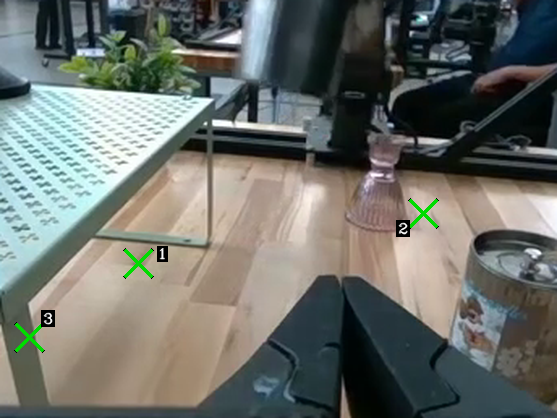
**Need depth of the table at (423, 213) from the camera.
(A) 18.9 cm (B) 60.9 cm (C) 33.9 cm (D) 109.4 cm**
(B)

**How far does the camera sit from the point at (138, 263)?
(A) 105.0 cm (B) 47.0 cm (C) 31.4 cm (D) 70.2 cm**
(B)

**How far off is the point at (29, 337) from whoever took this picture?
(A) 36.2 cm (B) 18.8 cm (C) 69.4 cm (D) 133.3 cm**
(B)

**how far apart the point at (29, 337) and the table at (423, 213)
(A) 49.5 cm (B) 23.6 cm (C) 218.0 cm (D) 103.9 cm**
(A)

